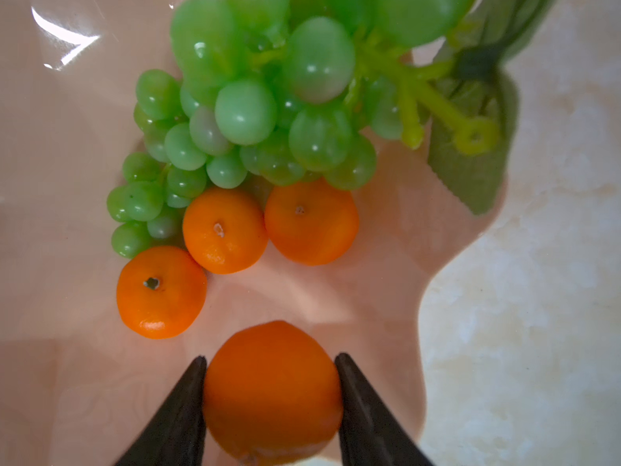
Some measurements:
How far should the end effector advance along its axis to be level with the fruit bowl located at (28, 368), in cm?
1.7 cm
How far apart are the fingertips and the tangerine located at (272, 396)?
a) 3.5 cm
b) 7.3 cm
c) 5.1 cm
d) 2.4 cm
d) 2.4 cm
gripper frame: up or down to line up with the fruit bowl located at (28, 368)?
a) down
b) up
a) down
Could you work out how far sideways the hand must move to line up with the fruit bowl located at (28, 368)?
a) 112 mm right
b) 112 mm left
b) 112 mm left
